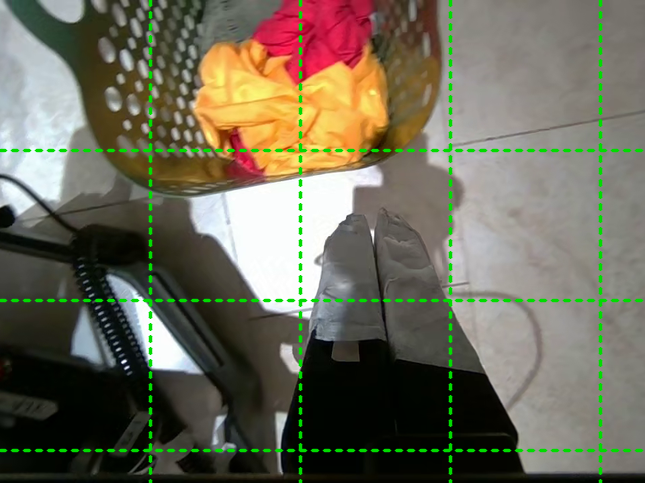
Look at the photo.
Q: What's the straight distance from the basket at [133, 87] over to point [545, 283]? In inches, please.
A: About 23.4 inches.
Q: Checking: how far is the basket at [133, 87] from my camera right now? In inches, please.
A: About 16.0 inches.
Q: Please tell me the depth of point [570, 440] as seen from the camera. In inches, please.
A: About 26.2 inches.
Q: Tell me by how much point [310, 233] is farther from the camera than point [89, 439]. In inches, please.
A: About 7.8 inches.
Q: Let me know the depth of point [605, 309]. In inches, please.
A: About 25.0 inches.
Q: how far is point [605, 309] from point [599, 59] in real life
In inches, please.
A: About 14.4 inches.
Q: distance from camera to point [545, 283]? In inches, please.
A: About 25.1 inches.
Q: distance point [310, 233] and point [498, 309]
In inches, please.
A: About 12.0 inches.
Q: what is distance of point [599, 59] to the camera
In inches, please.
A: About 23.6 inches.
